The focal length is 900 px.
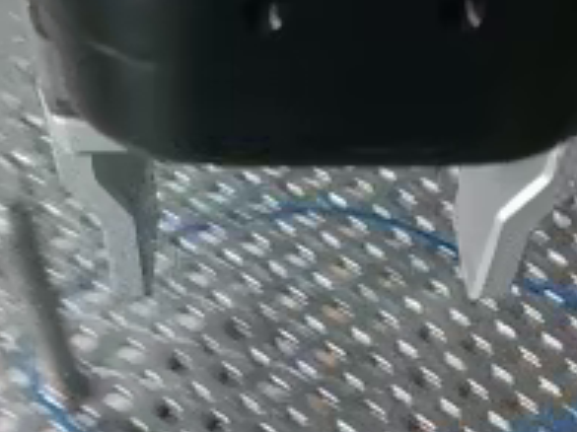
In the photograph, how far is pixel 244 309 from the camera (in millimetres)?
378

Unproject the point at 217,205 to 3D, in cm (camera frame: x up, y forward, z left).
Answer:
(0.5, 39.7, 3.2)

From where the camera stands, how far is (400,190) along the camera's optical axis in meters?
0.413

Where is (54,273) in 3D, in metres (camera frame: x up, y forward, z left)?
(-0.024, 0.372, 0.098)

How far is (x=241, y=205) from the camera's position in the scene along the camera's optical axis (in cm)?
39.9

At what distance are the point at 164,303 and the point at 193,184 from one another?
5.8 cm

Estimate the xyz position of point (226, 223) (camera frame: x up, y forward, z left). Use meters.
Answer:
(-0.003, 0.394, 0.027)

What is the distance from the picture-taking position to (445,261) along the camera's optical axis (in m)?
0.401

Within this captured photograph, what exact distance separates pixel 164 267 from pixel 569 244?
0.183 meters

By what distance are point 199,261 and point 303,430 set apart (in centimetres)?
8.4

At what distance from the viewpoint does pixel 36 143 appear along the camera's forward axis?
0.398 metres

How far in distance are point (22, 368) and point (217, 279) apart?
88mm

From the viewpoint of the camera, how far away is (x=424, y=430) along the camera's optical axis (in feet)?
1.205

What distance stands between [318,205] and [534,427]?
13.0cm

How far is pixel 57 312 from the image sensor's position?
259mm

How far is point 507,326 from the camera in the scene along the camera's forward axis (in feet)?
1.284

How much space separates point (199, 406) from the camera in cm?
35.7
